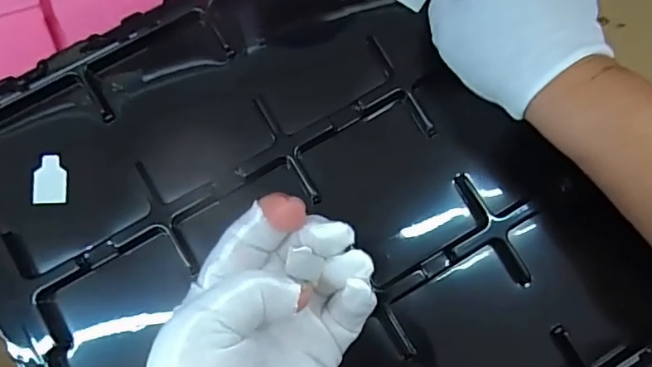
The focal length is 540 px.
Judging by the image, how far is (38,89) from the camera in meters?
0.322

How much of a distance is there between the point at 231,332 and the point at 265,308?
0.059ft

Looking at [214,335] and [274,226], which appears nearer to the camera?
[214,335]

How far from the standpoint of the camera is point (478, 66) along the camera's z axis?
0.283 metres

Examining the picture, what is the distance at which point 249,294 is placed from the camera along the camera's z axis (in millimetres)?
212

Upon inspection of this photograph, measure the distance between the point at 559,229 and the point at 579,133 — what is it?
11.2cm

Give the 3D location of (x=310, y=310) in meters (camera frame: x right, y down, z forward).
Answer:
(-0.007, 0.061, 0.259)

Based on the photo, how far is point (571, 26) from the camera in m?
0.260

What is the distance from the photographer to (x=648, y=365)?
28.9 cm

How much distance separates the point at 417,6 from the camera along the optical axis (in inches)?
13.36

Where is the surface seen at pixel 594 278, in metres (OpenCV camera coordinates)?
(0.183, 0.065, 0.359)

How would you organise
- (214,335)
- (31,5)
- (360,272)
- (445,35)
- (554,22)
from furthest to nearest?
1. (31,5)
2. (445,35)
3. (554,22)
4. (360,272)
5. (214,335)

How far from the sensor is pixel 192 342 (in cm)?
19.8

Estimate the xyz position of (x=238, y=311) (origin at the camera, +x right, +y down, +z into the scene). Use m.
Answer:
(-0.034, 0.050, 0.209)

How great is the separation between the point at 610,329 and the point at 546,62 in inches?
9.00

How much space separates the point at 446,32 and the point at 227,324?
0.193 metres

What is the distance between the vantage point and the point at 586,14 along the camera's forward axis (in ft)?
0.890

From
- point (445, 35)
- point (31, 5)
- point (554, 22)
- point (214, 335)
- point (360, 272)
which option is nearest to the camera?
point (214, 335)

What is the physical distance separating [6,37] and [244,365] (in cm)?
29.7

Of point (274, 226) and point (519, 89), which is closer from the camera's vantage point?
point (274, 226)

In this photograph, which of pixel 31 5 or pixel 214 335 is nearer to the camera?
pixel 214 335

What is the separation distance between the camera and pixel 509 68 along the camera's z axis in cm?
27.0

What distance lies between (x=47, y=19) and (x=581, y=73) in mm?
335
